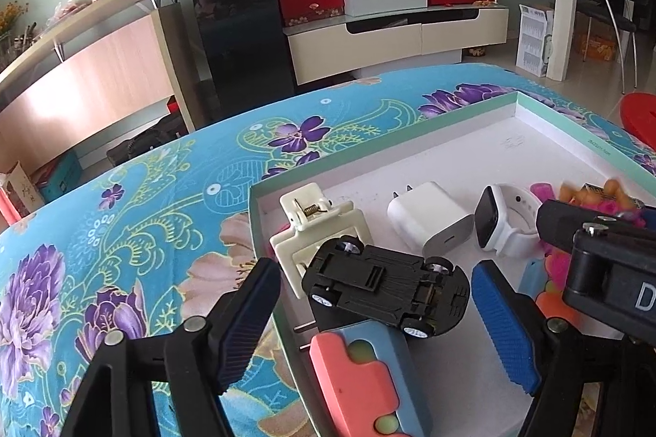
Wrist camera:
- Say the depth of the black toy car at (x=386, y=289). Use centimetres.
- I'd say 12.5 centimetres.
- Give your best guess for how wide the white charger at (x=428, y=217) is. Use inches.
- roughly 2.0 inches
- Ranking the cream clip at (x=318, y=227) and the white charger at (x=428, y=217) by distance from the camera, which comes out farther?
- I think the white charger.
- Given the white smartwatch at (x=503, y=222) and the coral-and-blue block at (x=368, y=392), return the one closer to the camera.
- I'd say the coral-and-blue block.
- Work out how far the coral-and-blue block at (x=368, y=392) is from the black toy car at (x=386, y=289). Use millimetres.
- Just about 47 millimetres.
